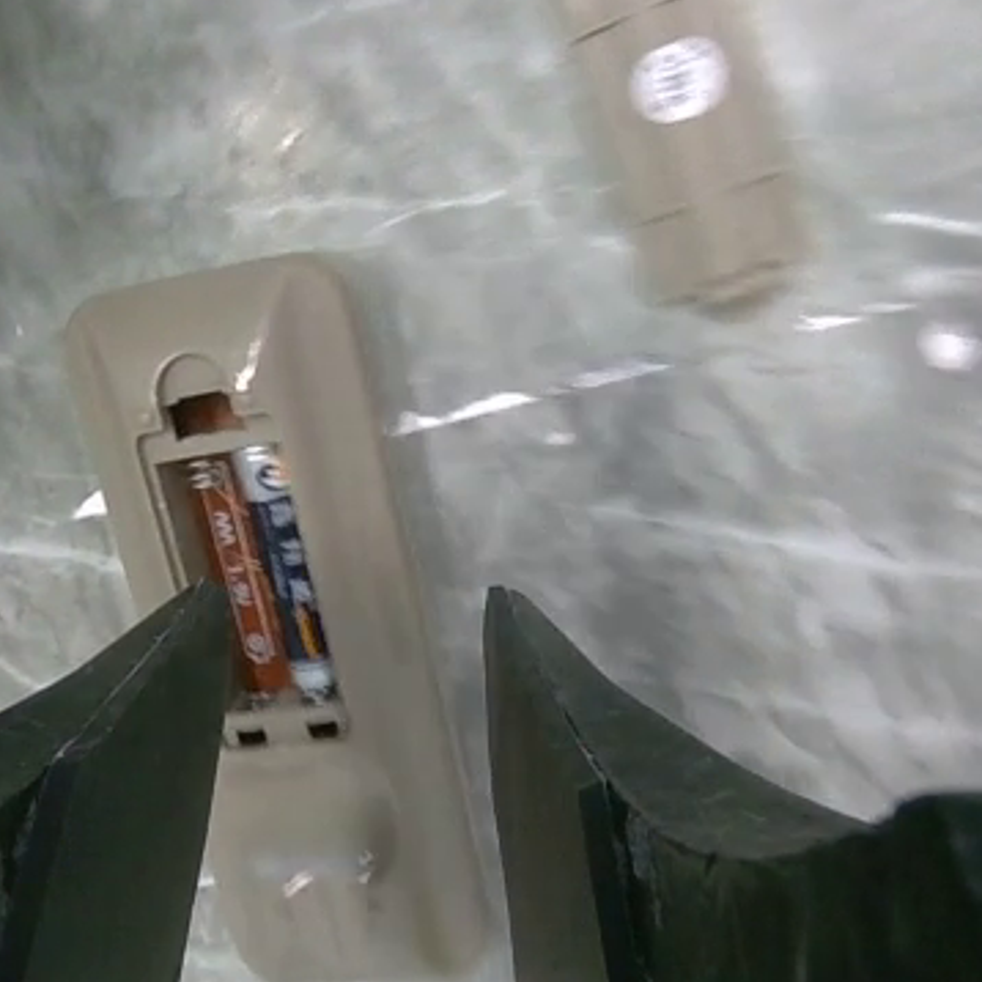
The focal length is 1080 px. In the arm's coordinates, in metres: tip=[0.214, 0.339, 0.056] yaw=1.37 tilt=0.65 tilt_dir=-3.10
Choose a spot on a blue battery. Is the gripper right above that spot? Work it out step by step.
Blue battery: at (261, 473)
Where the gripper would land: (382, 564)
Error right in the image: about -0.019 m
Error up in the image: about 0.014 m
Image right, in the arm's axes = (cos(yaw), sin(yaw)) = (cos(1.37), sin(1.37)) = (0.199, 0.980)
Image up, in the arm's axes = (-sin(yaw), cos(yaw)) = (-0.980, 0.199)
Move = error right * image right + error up * image up = -0.019 * (0.199, 0.980) + 0.014 * (-0.980, 0.199) = (-0.018, -0.016) m
Goal = tip + move = (0.214, 0.339) + (-0.018, -0.016) = (0.196, 0.323) m
Length of the move = sqrt((-0.018)^2 + (-0.016)^2) = 0.024 m
Lined up (within 0.02 m)? 0.024 >= 0.02, so no
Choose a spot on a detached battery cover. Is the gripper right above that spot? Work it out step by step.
Detached battery cover: at (662, 42)
Where the gripper would land: (382, 564)
Error right in the image: about 0.039 m
Error up in the image: about 0.079 m
Image right, in the arm's axes = (cos(yaw), sin(yaw)) = (cos(1.37), sin(1.37)) = (0.199, 0.980)
Image up, in the arm's axes = (-sin(yaw), cos(yaw)) = (-0.980, 0.199)
Move = error right * image right + error up * image up = 0.039 * (0.199, 0.980) + 0.079 * (-0.980, 0.199) = (-0.070, 0.054) m
Goal = tip + move = (0.214, 0.339) + (-0.070, 0.054) = (0.144, 0.393) m
Length of the move = sqrt((-0.070)^2 + 0.054^2) = 0.088 m
Lined up (within 0.02 m)? 0.088 >= 0.02, so no
